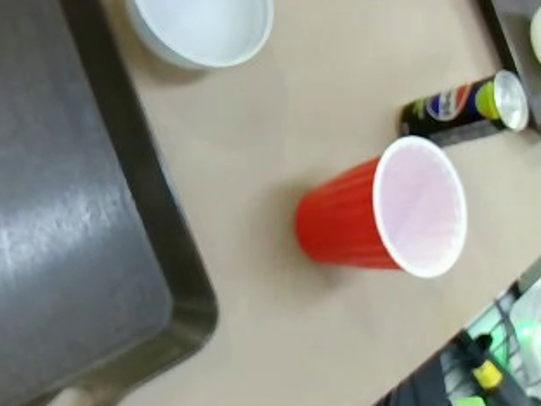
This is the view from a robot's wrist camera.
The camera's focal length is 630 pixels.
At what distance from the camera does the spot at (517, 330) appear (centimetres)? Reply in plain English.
It's roughly 88.7 centimeters from the lens.
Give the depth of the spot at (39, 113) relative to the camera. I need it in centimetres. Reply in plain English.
The spot at (39, 113) sits about 39.9 centimeters away.
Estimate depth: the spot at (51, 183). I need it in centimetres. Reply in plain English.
Depth: 40.0 centimeters.
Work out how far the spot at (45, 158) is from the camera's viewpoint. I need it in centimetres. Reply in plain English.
Looks like 40.0 centimeters.
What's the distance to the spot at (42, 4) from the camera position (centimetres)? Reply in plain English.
Somewhere near 40.7 centimeters.
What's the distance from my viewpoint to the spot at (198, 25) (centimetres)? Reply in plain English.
The spot at (198, 25) sits about 47.0 centimeters away.
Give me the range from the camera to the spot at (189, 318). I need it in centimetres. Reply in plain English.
Roughly 44.0 centimeters.
